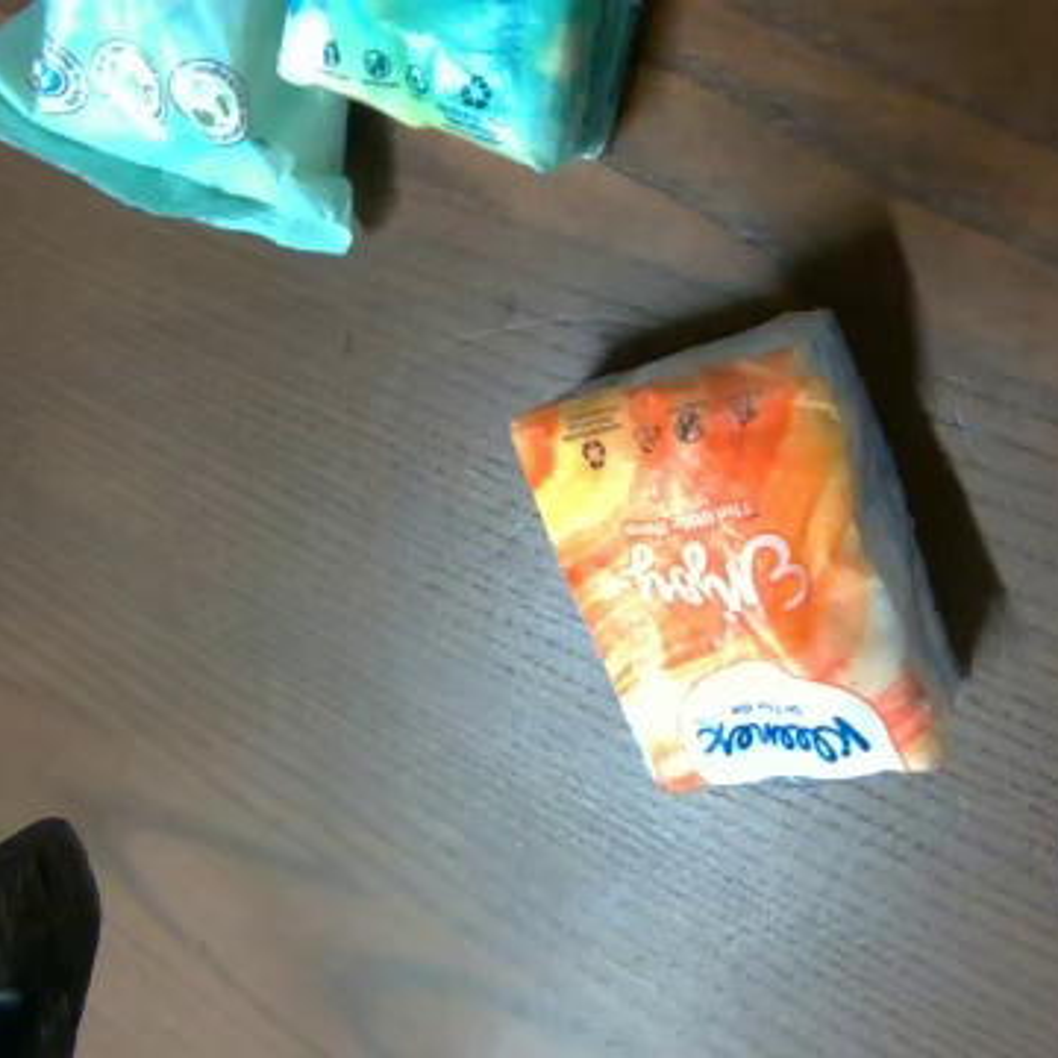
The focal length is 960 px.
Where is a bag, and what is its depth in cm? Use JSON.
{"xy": [718, 498], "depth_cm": 14.3}
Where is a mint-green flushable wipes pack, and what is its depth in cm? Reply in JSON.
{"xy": [124, 86], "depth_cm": 16.0}
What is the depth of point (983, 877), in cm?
17.9
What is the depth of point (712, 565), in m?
0.147
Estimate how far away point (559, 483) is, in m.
0.158
